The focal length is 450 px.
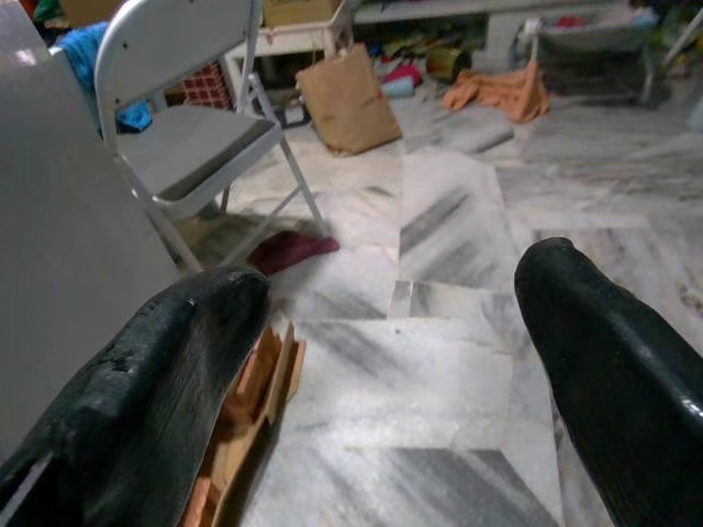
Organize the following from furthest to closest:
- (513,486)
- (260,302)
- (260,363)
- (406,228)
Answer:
(406,228), (260,363), (513,486), (260,302)

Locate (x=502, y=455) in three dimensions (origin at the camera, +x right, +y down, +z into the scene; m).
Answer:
(0.280, 0.363, 0.821)

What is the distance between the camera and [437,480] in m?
0.803

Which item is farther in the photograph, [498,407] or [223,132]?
[223,132]

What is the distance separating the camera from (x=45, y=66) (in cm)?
52.8

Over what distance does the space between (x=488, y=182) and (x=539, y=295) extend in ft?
4.674

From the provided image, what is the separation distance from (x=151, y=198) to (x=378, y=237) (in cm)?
64.8

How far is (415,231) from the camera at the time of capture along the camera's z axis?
1306 millimetres

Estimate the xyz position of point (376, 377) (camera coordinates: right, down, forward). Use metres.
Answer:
(0.054, 0.257, 0.968)

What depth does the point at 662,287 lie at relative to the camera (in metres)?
1.045

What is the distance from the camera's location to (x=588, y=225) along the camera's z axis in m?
1.230

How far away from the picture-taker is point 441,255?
1.220 metres

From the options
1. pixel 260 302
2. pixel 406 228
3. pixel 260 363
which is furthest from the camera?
pixel 406 228

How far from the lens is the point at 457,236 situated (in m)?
1.264

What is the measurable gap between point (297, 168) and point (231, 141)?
8.88 inches

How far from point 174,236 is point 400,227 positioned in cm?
66.0

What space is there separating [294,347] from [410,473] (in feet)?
1.248

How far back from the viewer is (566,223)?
1.249 meters

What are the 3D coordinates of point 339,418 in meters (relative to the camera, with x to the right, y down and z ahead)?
(-0.024, 0.326, 0.906)

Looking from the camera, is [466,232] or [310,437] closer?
[310,437]

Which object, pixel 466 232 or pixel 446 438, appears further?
pixel 466 232

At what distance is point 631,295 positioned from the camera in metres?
0.077

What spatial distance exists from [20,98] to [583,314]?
604 millimetres
